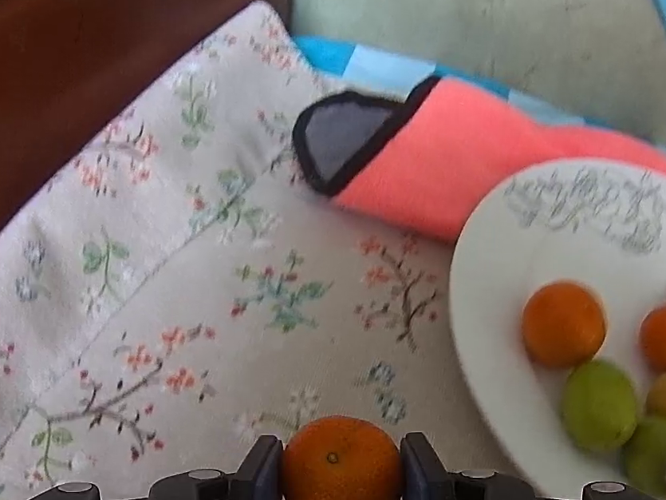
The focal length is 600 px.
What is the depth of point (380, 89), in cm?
36.8
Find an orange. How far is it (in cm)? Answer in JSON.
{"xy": [565, 324], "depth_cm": 20.6}
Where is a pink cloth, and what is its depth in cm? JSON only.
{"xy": [463, 144], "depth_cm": 27.4}
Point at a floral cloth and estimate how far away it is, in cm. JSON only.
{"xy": [175, 303], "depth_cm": 23.8}
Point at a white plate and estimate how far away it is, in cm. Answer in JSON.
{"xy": [622, 231], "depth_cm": 27.0}
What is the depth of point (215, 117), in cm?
28.9
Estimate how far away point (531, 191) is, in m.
0.27
